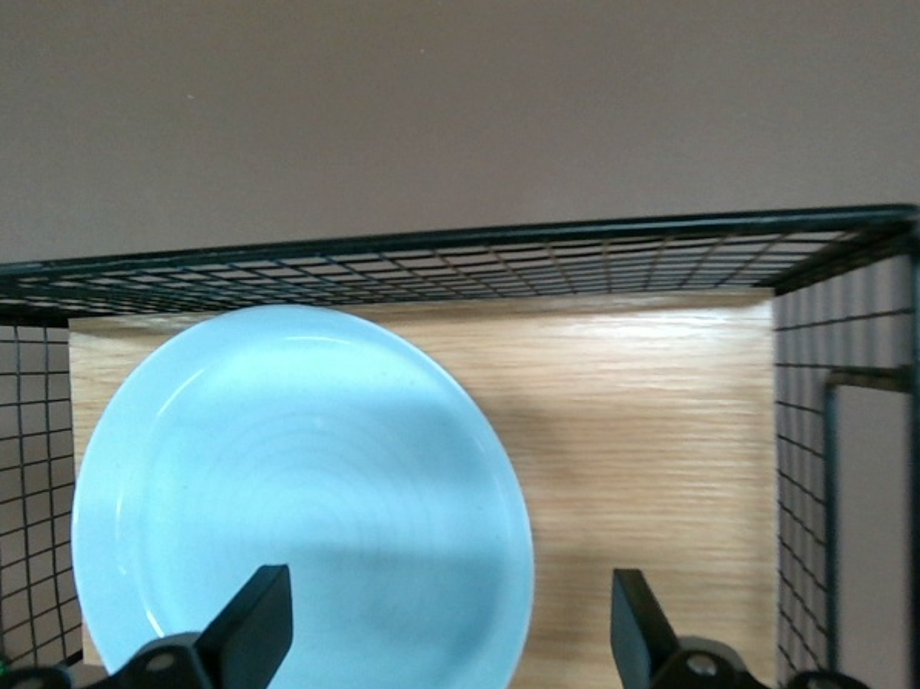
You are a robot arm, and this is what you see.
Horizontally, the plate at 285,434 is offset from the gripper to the left.
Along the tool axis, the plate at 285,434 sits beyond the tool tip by 3.0in.
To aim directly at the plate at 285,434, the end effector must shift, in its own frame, up.
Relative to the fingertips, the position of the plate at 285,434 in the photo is higher.
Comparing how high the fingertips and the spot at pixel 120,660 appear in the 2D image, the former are higher.
